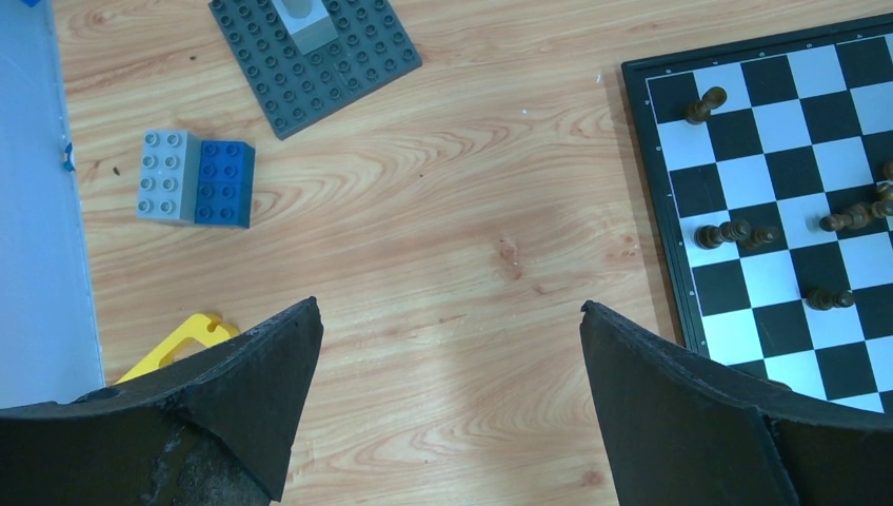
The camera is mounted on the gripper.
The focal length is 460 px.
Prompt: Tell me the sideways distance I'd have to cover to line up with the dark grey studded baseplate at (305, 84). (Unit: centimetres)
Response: I'd say 11.6 cm to the left.

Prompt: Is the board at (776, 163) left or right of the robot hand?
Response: That's right.

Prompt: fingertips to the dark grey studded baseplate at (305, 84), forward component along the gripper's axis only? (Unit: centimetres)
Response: Roughly 24.7 cm ahead of the tips.

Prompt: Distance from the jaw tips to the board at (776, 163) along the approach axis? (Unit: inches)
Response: About 7.0 in.

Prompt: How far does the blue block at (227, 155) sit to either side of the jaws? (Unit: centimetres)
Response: I'd say 16.8 cm to the left.

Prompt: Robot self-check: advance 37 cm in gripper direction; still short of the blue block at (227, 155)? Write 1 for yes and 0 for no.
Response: 0

